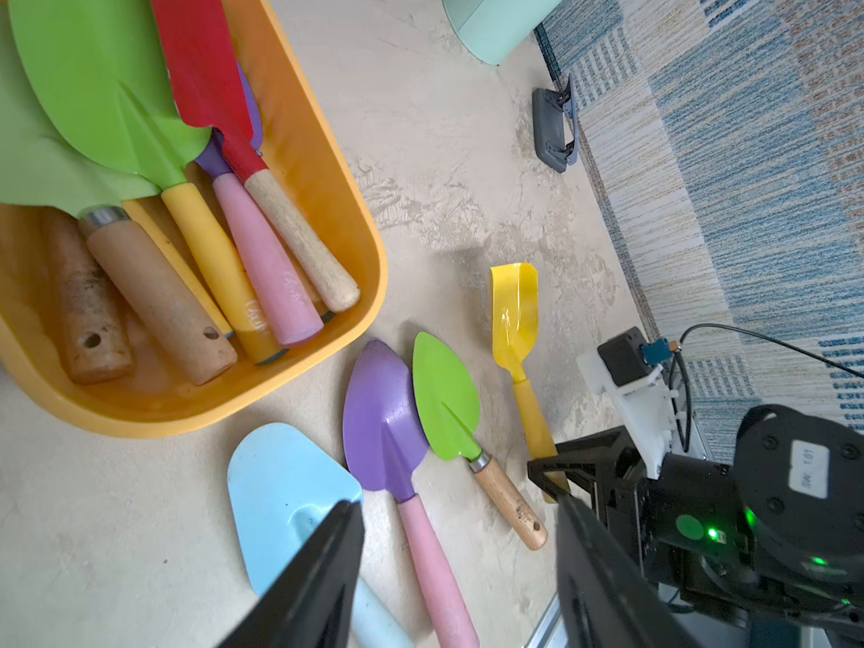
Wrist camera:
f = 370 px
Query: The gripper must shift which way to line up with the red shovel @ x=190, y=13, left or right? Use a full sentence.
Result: Horizontally, the red shovel @ x=190, y=13 is offset from the gripper to the left.
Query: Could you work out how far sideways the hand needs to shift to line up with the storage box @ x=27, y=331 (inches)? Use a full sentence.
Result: Centering the tool tip on the storage box @ x=27, y=331 calls for a sideways translation of 6.7 in to the left.
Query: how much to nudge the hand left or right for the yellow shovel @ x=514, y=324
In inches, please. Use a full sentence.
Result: To be in line with the yellow shovel @ x=514, y=324, the fingertips should slide 1.8 in to the right.
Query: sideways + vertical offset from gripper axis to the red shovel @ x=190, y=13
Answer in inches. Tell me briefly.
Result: Move 5.9 in to the left and 5.2 in up.
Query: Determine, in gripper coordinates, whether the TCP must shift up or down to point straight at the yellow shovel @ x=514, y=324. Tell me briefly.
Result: Move the gripper down.
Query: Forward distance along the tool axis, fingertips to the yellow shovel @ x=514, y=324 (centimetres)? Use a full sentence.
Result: The remaining forward travel before the fingers are even with the yellow shovel @ x=514, y=324 is 21.6 cm.
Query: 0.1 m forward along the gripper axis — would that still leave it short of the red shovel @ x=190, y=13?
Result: yes
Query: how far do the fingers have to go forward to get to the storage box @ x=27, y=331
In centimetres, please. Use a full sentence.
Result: The approach depth from the fingertips to the storage box @ x=27, y=331 is about 6.4 cm.
